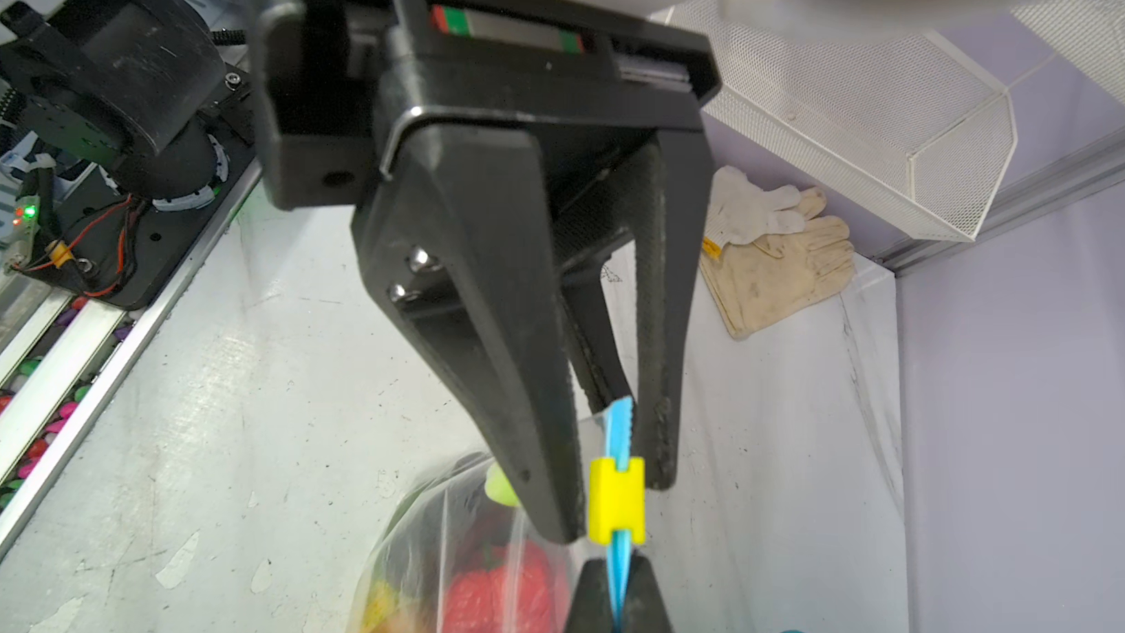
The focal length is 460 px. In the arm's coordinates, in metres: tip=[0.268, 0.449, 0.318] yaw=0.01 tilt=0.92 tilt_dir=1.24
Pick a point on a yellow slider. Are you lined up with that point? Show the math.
Yellow slider: pixel (616, 499)
Where the gripper would land, going straight down: (445, 531)
Error right in the image ~ -0.003 m
Error up in the image ~ 0.014 m
Image right, in the arm's axes = (cos(yaw), sin(yaw)) = (cos(0.01), sin(0.01)) = (1.000, 0.010)
Image up, in the arm's axes = (-sin(yaw), cos(yaw)) = (-0.010, 1.000)
Move = error right * image right + error up * image up = -0.003 * (1.000, 0.010) + 0.014 * (-0.010, 1.000) = (-0.003, 0.014) m
Goal = tip + move = (0.268, 0.449) + (-0.003, 0.014) = (0.265, 0.463) m
Distance to move = sqrt((-0.003)**2 + 0.014**2) = 0.014 m
Lined up (within 0.02 m)? 0.014 < 0.02, so yes
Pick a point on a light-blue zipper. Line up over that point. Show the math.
Light-blue zipper: pixel (619, 431)
Where the gripper would land, going straight down: (445, 531)
Error right in the image ~ -0.002 m
Error up in the image ~ 0.027 m
Image right, in the arm's axes = (cos(yaw), sin(yaw)) = (cos(0.01), sin(0.01)) = (1.000, 0.010)
Image up, in the arm's axes = (-sin(yaw), cos(yaw)) = (-0.010, 1.000)
Move = error right * image right + error up * image up = -0.002 * (1.000, 0.010) + 0.027 * (-0.010, 1.000) = (-0.002, 0.027) m
Goal = tip + move = (0.268, 0.449) + (-0.002, 0.027) = (0.266, 0.476) m
Distance to move = sqrt((-0.002)**2 + 0.027**2) = 0.027 m
Lined up before the move (within 0.02 m)? 0.027 >= 0.02, so no
